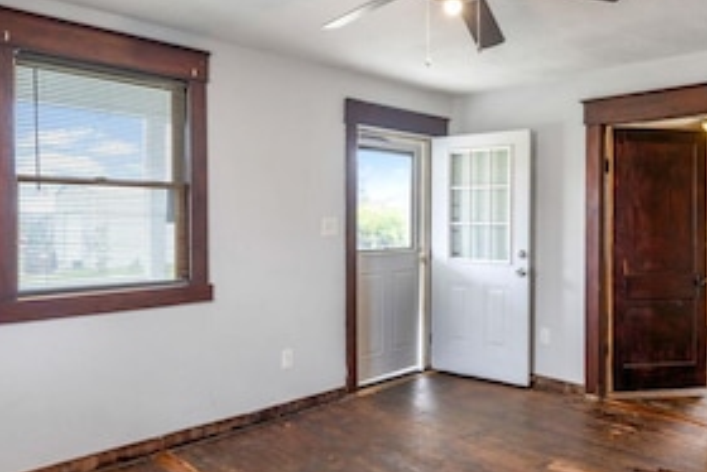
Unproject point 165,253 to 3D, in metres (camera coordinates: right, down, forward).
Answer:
(-1.09, 0.11, 3.70)

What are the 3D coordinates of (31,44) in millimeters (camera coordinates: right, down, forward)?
(-1541, -943, 3112)

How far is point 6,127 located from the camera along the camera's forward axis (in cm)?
305

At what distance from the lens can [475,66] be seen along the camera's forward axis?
4.10 m

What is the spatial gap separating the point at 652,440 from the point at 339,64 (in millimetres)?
3231

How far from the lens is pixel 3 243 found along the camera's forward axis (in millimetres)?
3053

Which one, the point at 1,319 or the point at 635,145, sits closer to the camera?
the point at 1,319

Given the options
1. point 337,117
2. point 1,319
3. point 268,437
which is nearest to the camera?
point 1,319

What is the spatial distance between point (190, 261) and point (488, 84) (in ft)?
8.87

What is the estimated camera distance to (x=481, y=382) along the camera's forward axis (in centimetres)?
472

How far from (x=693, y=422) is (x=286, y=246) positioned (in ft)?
9.84

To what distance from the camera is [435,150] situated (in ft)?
16.2

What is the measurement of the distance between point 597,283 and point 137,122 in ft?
10.8

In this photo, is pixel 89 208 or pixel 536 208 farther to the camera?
pixel 536 208

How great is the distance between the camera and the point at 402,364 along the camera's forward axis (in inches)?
200

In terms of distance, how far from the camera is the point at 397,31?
3.39m

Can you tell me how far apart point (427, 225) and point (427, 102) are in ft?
3.52

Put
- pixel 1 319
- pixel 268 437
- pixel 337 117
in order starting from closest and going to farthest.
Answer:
pixel 1 319, pixel 268 437, pixel 337 117

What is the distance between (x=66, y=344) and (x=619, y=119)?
3.77 m

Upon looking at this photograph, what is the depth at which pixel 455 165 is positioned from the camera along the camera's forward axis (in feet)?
16.1

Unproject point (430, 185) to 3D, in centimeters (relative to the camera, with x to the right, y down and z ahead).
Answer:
(73, -44, 509)

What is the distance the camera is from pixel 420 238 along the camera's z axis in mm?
5189

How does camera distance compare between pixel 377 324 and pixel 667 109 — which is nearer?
pixel 667 109
